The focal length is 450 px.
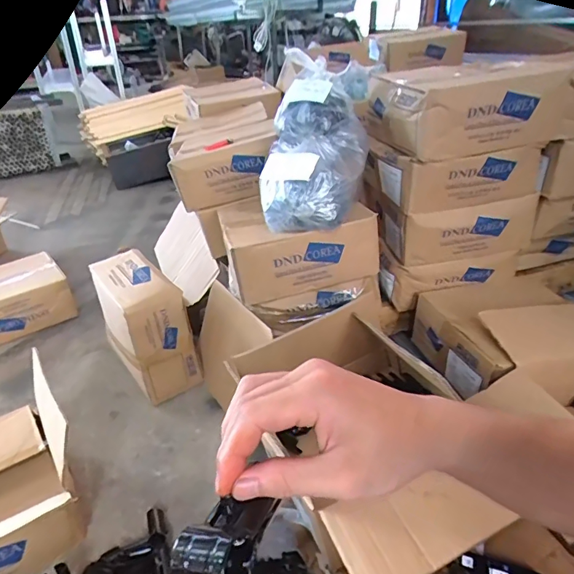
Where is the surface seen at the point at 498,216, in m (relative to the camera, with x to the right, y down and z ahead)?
(0.473, -0.157, 1.002)

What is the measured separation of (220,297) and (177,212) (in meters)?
0.434

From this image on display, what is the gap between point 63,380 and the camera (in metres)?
1.227

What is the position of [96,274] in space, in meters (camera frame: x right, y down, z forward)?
(-0.511, -0.034, 1.201)

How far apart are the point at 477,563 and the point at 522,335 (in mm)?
405

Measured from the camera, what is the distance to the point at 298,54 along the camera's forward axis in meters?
1.103

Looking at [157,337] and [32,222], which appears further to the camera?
[32,222]

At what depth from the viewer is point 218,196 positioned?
1.216 m

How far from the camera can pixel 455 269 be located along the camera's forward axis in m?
1.070

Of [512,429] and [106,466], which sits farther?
[106,466]

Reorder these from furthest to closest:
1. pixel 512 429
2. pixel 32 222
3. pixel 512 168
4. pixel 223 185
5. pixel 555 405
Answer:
pixel 32 222
pixel 223 185
pixel 512 168
pixel 555 405
pixel 512 429

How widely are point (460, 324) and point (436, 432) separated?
28.51 inches

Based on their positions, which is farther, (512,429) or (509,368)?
(509,368)

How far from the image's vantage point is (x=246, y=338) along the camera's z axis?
41.02 inches

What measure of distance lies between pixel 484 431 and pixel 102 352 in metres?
1.253

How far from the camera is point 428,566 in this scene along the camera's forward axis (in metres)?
0.566

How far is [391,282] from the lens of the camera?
110.1 cm

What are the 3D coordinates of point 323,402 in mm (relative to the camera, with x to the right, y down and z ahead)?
(20, 64, 248)

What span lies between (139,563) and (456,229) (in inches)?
35.48

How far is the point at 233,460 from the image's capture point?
0.250 m

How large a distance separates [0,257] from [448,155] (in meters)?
1.921

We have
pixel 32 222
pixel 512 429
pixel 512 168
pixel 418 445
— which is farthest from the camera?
pixel 32 222

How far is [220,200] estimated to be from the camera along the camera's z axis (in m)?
1.223
